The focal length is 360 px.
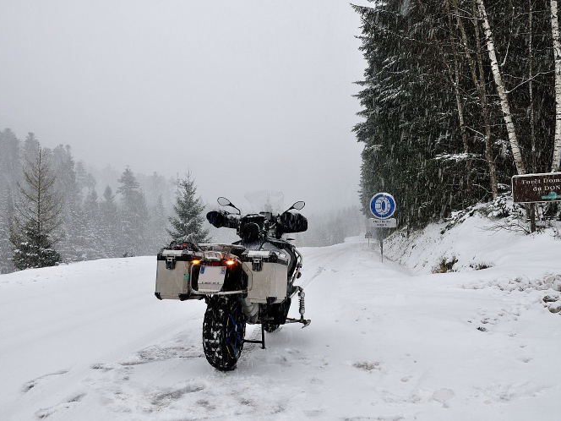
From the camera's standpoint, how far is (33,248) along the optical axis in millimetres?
20157

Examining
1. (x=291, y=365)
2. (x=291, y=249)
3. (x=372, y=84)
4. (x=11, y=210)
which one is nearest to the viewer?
(x=291, y=365)

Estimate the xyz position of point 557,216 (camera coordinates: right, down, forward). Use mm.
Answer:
(7170, 166, 9454)

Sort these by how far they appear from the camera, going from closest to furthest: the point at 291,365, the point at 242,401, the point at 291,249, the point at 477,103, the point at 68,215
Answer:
the point at 242,401, the point at 291,365, the point at 291,249, the point at 477,103, the point at 68,215

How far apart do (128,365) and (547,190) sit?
8.60 m

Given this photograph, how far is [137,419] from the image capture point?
2661 mm

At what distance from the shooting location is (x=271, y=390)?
3.30 meters

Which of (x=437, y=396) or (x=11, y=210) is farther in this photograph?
(x=11, y=210)

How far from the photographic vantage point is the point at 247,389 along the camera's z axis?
3.29 metres

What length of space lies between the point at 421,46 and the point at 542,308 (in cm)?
1192

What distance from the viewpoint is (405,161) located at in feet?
55.7

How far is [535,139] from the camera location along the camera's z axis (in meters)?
12.3

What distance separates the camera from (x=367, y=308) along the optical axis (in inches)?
256

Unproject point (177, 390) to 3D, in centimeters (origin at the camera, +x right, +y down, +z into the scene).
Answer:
(-95, 164, 322)

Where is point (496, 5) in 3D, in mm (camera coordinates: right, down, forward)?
(7516, -7141, 12647)

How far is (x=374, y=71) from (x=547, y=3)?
9.84 metres

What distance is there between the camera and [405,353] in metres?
4.31

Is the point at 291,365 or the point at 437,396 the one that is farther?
the point at 291,365

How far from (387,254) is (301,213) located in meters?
17.4

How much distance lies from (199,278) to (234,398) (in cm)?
112

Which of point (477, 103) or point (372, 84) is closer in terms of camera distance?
point (477, 103)

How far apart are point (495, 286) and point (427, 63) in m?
10.5

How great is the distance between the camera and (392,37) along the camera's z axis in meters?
15.2
